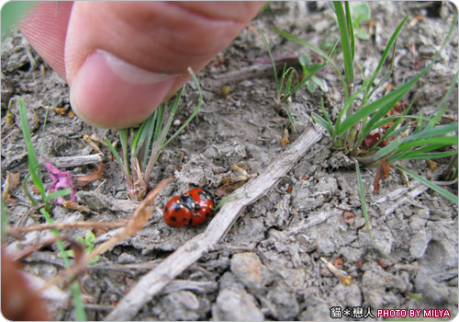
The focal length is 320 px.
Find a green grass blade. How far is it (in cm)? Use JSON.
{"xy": [31, 153], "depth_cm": 4.1}
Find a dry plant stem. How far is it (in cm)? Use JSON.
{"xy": [124, 234], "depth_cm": 3.6}
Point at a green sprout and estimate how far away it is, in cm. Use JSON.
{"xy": [146, 142], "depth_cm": 5.1}
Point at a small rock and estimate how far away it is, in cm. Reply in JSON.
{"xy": [250, 270], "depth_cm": 3.9}
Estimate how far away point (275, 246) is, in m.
0.04
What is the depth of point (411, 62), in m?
0.07
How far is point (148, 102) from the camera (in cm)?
4.6
